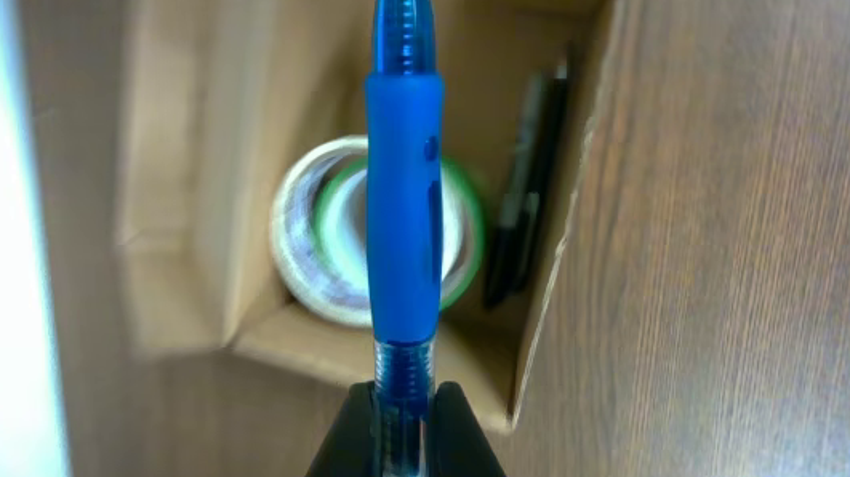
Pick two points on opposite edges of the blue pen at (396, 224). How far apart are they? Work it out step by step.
Real size ~ 1.1 cm
Opposite edges: (367, 224), (441, 224)
Size in the image = 441 - 367 = 74 px
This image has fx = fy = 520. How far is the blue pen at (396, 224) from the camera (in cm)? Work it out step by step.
Depth = focal length * real size / size in the image = 520 * 1.1 / 74 = 7.7 cm
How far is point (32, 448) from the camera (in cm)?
40.8
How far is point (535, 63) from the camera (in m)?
0.286
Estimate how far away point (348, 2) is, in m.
0.304
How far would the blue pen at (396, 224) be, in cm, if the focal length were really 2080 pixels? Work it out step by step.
Depth = focal length * real size / size in the image = 2080 * 1.1 / 74 = 30.9 cm
